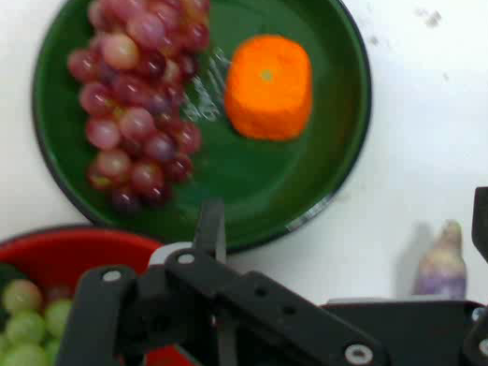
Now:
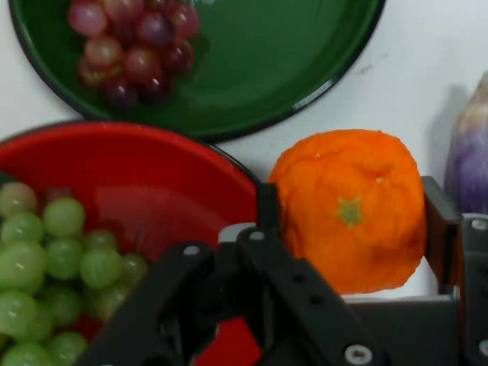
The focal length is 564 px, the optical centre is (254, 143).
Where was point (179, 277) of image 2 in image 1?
on the gripper
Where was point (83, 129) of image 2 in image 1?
[88, 234]
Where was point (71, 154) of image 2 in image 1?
[75, 256]
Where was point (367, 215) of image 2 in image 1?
out of view
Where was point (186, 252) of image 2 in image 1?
on the gripper
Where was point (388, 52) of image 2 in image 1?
[370, 187]
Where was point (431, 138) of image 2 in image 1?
[401, 271]
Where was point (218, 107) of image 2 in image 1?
hidden
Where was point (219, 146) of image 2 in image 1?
hidden
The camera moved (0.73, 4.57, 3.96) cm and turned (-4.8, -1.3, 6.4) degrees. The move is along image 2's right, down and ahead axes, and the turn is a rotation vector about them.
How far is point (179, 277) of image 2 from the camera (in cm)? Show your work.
In image 1: it moves with the camera, so can't triangulate
Depth ≈ 12.7 cm
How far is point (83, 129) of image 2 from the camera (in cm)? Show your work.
In image 1: (88, 234)
Lens distortion: small
Without the rotation = (88, 234) rotated by (4.8, 1.3, -6.4) degrees = (112, 203)
Shift in y = 203 - 129 = 74 px
Pixels from centre = 203 - 143 = 60 px
Depth = (focal length * move down - pixels from centre * move ahead) / shift = (564 * 4.57 - 60 * 3.96) / 74 = (2577.48 - 237.6) / 74 = 2339.88 / 74 = 31.6 cm
